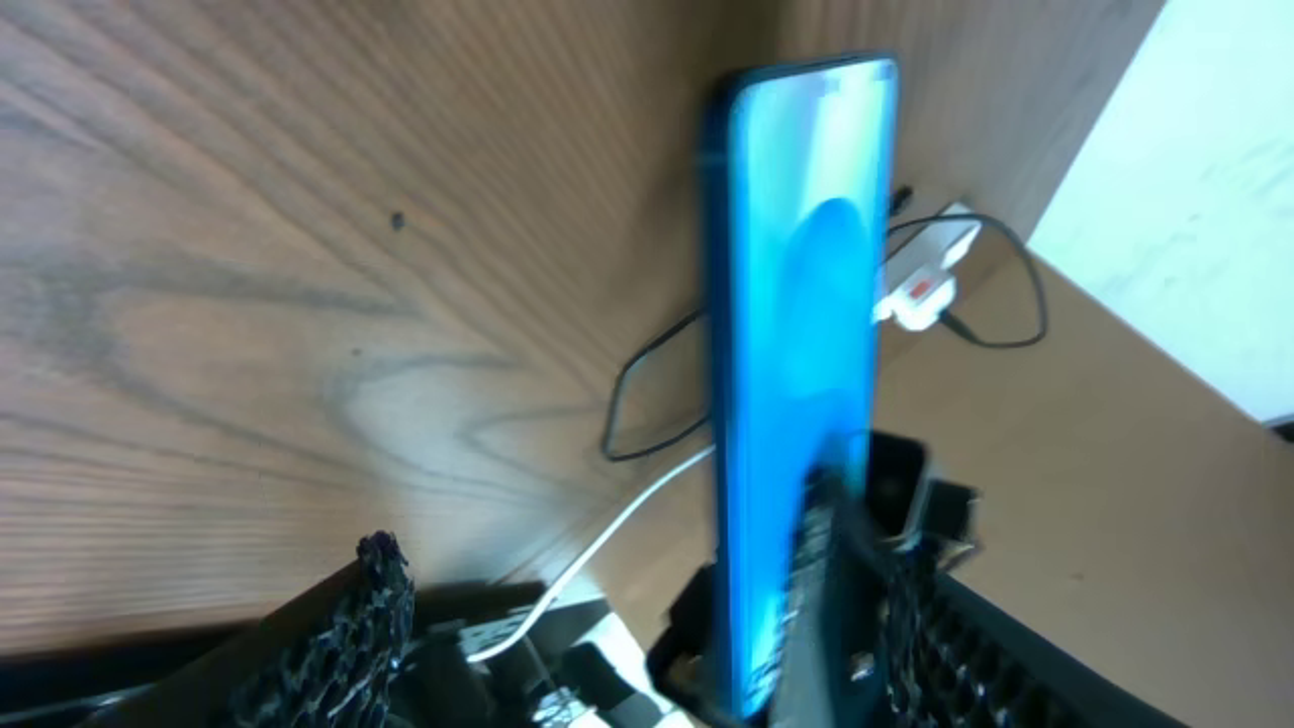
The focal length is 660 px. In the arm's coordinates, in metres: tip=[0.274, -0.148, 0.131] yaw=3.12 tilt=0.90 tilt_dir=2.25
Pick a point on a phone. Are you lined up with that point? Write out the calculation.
Phone: at (797, 140)
Going straight down, the gripper lands at: (252, 73)
Gap right in the picture ≈ 0.071 m
Gap up in the picture ≈ 0.012 m, ignoring height (the point only appears below the landing spot because of the viewpoint)
Picture right, in the arm's axes = (cos(yaw), sin(yaw)) = (cos(3.12), sin(3.12)) = (-1.000, 0.022)
Picture up, in the arm's axes = (-sin(yaw), cos(yaw)) = (-0.022, -1.000)
Move = gap right × picture right + gap up × picture up = 0.071 × (-1.000, 0.022) + 0.012 × (-0.022, -1.000) = (-0.071, -0.010) m
Goal = tip + move = (0.274, -0.148) + (-0.071, -0.010) = (0.203, -0.158) m
Distance to move = √((-0.071)² + (-0.010)²) = 0.072 m
Lined up (within 0.02 m)? 0.072 ≥ 0.02, so no
